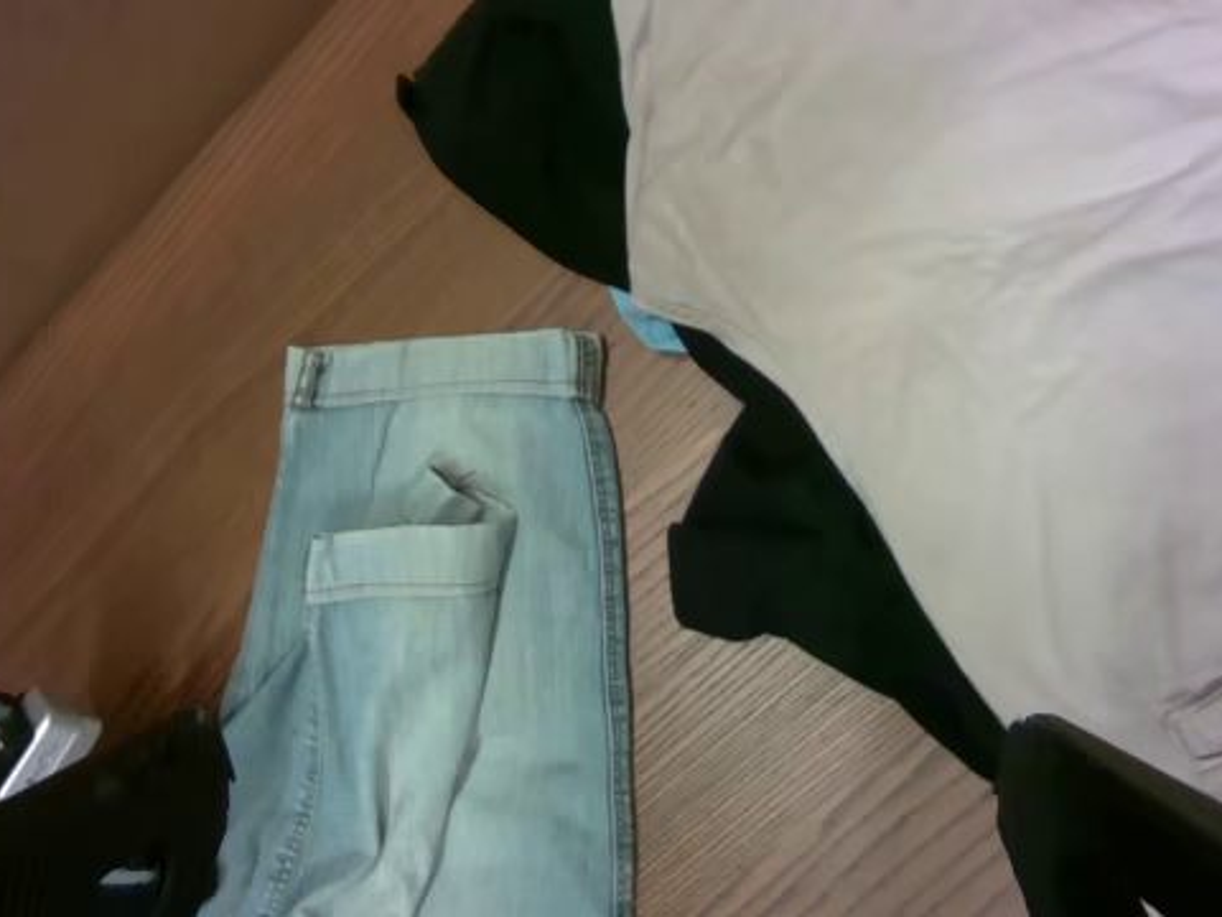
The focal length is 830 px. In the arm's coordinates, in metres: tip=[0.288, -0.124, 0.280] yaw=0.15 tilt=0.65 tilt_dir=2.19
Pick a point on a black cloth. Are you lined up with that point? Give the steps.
Black cloth: pixel (785, 571)
Spot straight below the gripper: (818, 624)
Gap right in the image ≈ -0.013 m
Gap up in the image ≈ 0.022 m
Image right, in the arm's axes = (cos(yaw), sin(yaw)) = (cos(0.15), sin(0.15)) = (0.989, 0.149)
Image up, in the arm's axes = (-sin(yaw), cos(yaw)) = (-0.149, 0.989)
Move = gap right * image right + gap up * image up = -0.013 * (0.989, 0.149) + 0.022 * (-0.149, 0.989) = (-0.016, 0.020) m
Goal = tip + move = (0.288, -0.124) + (-0.016, 0.020) = (0.272, -0.104) m
Distance to move = sqrt((-0.016)^2 + 0.020^2) = 0.026 m
Lined up (within 0.02 m)? 0.026 >= 0.02, so no
